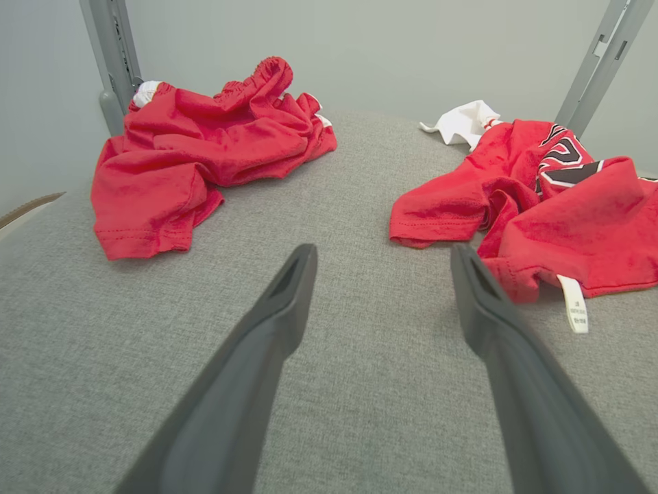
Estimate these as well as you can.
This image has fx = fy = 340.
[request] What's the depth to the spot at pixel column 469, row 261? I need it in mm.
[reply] 89 millimeters.
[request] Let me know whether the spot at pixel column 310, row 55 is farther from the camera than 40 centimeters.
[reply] Yes.
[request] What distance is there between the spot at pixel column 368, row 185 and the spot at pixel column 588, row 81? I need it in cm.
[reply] 65.0 centimeters.
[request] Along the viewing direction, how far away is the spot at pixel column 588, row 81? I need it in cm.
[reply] 60.7 centimeters.
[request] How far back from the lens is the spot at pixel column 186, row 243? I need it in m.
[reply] 0.235 meters.
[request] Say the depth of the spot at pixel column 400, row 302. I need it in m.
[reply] 0.212 meters.
